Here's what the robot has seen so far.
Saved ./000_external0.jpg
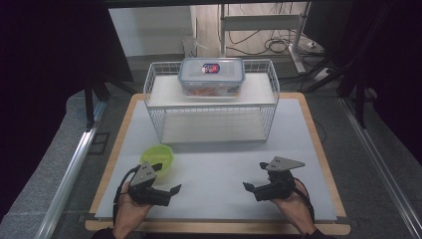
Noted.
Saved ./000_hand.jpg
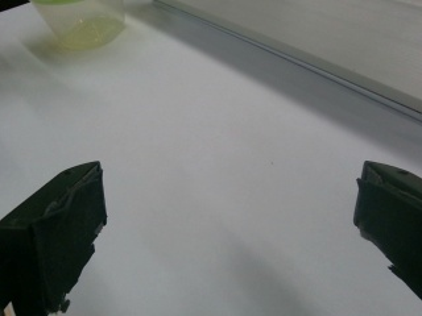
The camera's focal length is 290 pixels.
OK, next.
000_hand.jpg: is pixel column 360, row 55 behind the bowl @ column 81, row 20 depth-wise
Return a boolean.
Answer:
false
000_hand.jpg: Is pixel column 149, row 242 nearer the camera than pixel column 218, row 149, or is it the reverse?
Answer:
pixel column 149, row 242
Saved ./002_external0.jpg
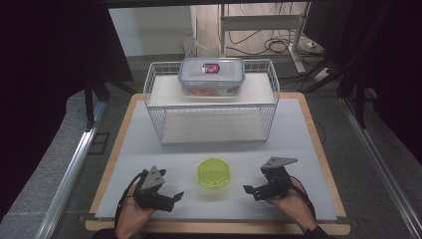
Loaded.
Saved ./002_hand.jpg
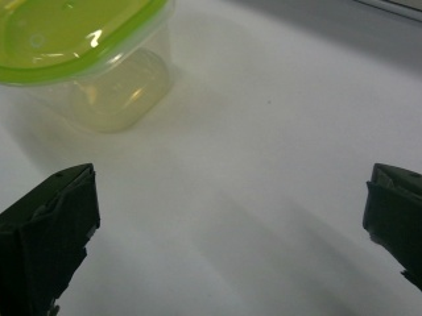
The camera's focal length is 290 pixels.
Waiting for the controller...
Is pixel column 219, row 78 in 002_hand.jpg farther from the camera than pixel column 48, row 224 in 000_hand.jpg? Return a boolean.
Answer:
true
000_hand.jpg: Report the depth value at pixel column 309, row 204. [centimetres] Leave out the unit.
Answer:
17.5
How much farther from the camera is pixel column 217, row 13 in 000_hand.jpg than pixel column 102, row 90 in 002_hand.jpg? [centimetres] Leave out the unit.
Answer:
11.0
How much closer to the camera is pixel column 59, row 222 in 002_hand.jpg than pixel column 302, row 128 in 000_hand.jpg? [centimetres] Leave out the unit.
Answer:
14.7
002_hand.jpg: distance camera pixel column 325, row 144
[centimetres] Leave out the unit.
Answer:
14.6
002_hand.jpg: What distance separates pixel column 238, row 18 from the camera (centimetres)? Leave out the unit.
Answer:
20.5
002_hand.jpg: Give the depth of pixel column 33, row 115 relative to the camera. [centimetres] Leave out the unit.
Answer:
19.2
